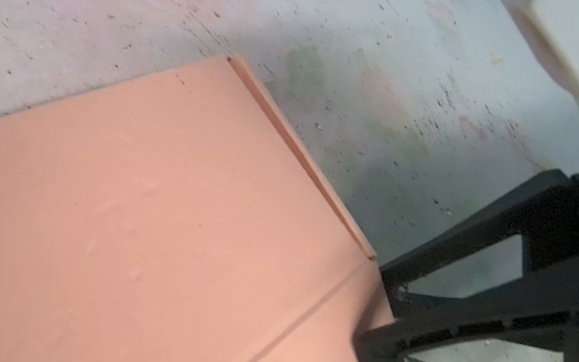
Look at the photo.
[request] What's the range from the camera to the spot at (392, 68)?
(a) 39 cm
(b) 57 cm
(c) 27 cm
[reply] a
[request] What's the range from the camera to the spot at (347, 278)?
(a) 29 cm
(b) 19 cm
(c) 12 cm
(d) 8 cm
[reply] b
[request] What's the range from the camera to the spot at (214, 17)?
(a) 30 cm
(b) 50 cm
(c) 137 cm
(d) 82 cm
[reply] a
